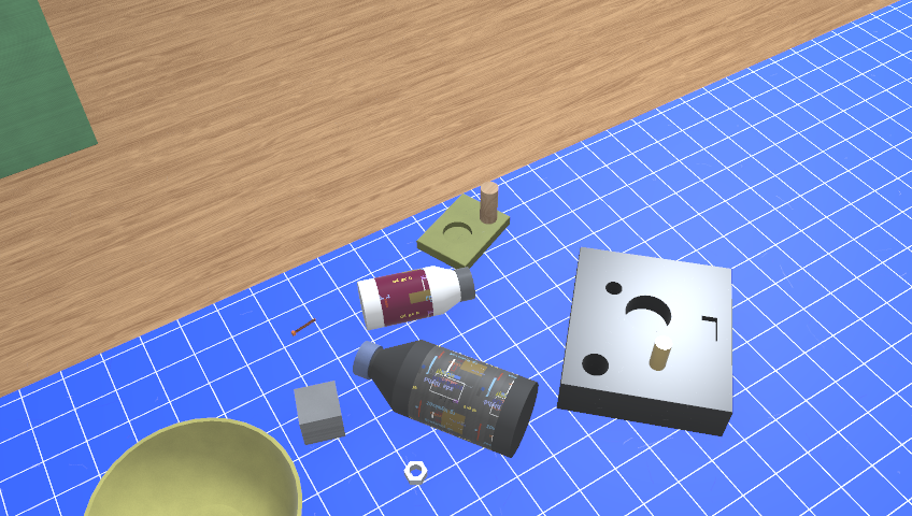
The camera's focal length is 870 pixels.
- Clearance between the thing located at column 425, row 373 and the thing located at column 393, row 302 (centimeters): 2.7
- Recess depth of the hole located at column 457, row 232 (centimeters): 0.7
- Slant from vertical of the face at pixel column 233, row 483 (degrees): 53
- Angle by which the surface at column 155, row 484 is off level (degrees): 50
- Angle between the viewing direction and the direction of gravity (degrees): 41
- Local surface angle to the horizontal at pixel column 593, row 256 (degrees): 0
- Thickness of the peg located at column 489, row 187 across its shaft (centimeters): 1.7
